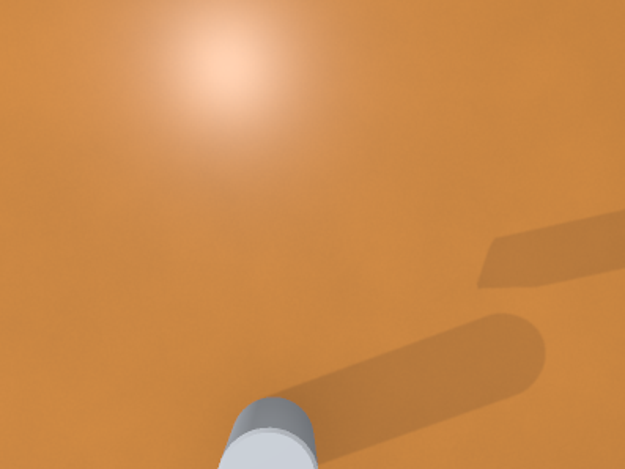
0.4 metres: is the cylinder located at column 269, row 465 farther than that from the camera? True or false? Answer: False
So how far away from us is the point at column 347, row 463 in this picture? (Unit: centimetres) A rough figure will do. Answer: Around 19 centimetres
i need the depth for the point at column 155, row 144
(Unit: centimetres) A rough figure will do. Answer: Around 19 centimetres
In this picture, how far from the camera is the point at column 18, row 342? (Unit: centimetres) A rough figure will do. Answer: Around 19 centimetres
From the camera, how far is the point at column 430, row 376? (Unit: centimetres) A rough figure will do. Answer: Around 19 centimetres
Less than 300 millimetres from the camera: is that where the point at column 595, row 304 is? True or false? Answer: True
